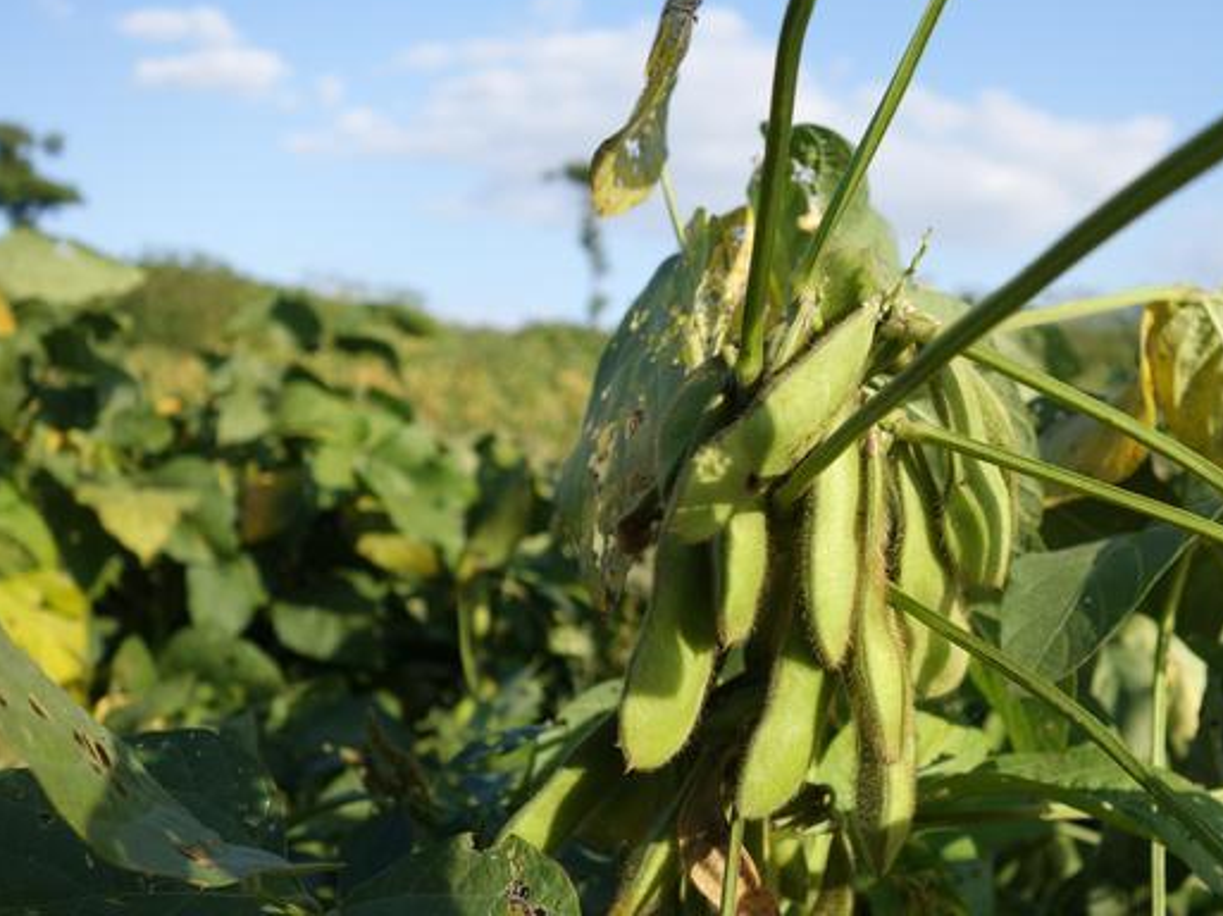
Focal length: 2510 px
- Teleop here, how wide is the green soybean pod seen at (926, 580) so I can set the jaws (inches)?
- Maybe 0.4 in.
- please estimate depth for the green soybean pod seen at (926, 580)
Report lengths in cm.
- 47.4 cm.
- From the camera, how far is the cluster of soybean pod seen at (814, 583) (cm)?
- Looks like 44.0 cm.
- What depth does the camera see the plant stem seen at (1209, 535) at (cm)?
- Roughly 43.8 cm from the viewpoint.
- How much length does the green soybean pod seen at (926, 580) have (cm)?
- 4.7 cm or so.
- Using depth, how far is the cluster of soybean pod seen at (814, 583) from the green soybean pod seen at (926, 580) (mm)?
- Roughly 40 mm in a straight line.
